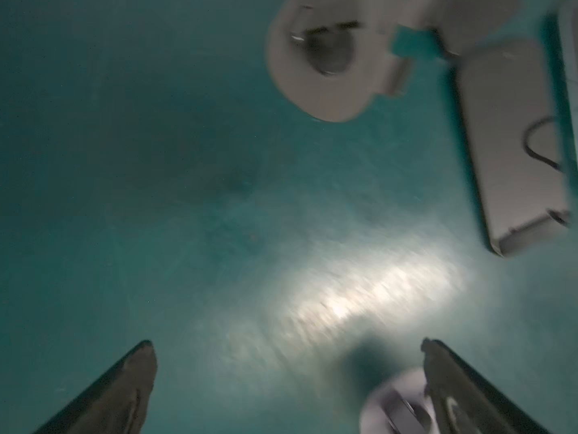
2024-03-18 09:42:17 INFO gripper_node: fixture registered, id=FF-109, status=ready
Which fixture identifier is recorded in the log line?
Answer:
The identifier is FF-109.
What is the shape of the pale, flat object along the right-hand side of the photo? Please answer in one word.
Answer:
Rectangular
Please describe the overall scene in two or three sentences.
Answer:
The photo looks onto a dark teal surface with a bright patch of reflected light. Pale grey objects lie towards the top and right, and another pale item with a dark part sits near the bottom. Two dark gripper fingers enter the view from the lower corners.
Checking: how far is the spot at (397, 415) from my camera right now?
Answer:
around 215 millimeters
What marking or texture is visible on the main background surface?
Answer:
The surface is mostly smooth, with faint scuffs and a mottled glare.
